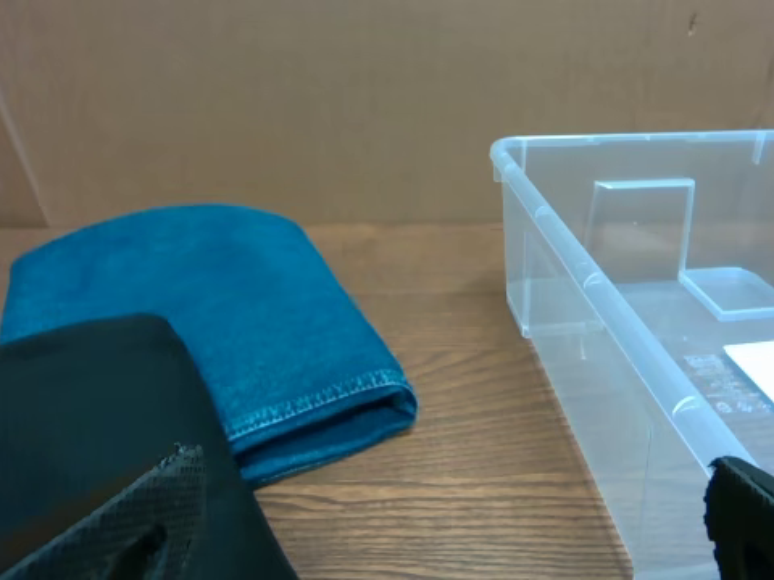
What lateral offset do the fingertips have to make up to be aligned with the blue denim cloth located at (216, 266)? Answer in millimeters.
left 183 millimeters
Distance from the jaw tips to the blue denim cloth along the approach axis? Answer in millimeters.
299 millimeters
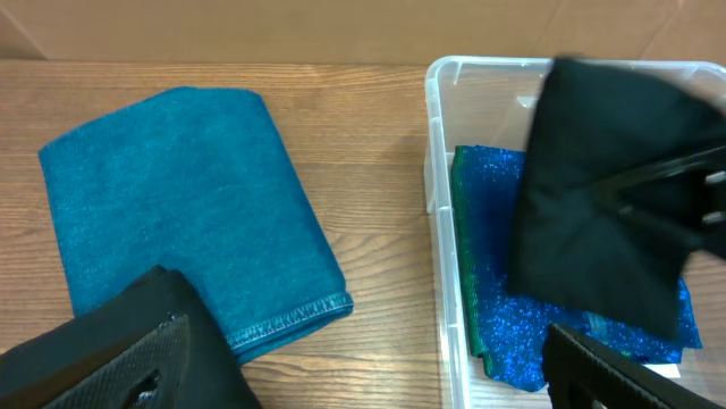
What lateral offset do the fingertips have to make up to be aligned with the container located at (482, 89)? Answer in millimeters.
right 112 millimeters
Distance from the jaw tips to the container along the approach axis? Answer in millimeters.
292 millimeters
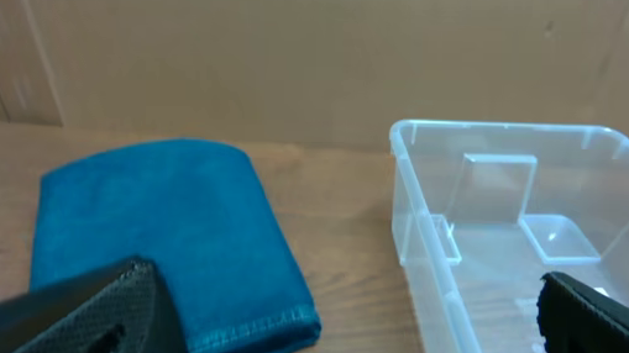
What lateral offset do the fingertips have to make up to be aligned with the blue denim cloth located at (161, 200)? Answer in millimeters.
left 198 millimeters
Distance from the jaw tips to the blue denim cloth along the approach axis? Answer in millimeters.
288 millimeters
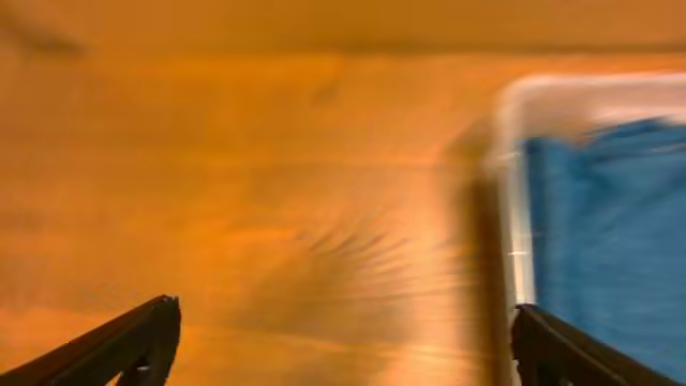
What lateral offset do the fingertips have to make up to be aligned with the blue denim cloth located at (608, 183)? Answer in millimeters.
right 226 millimeters
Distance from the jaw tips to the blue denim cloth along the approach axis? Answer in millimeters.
199 millimeters
